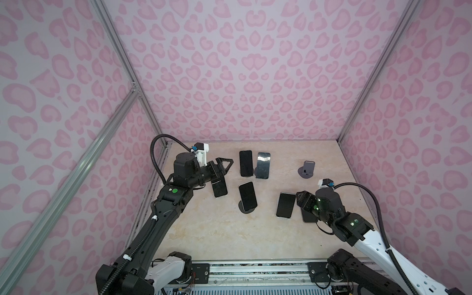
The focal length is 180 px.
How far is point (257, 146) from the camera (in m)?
1.21
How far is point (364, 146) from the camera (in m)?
1.05
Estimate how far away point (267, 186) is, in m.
1.02
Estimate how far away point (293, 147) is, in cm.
120.9
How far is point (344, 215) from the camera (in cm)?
58.6
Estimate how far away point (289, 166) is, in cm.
110.9
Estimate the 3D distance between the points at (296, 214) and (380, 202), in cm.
44.6
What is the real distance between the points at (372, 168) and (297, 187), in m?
0.41
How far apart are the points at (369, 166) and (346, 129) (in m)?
0.28
